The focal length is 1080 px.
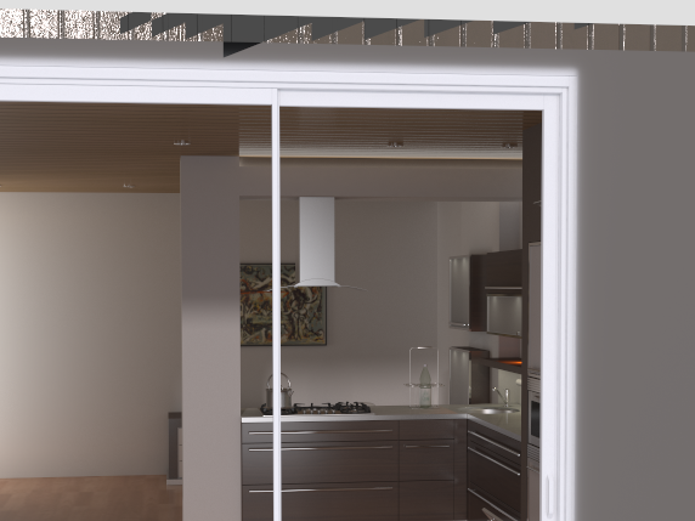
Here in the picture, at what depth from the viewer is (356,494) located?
7440 millimetres

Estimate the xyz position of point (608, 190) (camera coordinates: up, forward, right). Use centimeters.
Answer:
(27, 422, 100)

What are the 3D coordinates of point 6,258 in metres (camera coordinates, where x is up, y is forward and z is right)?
(0.03, 9.98, -3.20)

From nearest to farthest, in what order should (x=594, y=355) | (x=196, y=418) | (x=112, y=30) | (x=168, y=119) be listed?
(x=112, y=30), (x=594, y=355), (x=168, y=119), (x=196, y=418)

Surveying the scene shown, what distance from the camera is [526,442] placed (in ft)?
20.4

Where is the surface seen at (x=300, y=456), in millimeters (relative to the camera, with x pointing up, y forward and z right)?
(-1351, 7378, -322)

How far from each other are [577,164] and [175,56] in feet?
5.16

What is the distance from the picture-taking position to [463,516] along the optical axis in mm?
7564

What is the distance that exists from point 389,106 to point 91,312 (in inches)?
259

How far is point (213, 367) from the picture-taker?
290 inches

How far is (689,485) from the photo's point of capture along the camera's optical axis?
13.9ft

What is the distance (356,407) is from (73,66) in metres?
4.19

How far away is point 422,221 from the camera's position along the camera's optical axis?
35.0 ft

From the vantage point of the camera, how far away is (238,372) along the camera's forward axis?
7.40 m

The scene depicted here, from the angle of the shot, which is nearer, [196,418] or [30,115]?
[30,115]

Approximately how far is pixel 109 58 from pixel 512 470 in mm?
3757

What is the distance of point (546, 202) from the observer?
424 centimetres

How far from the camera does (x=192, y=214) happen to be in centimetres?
737

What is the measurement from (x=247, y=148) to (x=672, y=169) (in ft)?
11.1

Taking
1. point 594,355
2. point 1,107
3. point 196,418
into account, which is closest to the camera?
point 594,355

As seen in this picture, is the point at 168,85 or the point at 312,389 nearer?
the point at 168,85

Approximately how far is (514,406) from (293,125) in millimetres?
3129

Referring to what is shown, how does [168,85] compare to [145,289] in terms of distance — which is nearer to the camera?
[168,85]
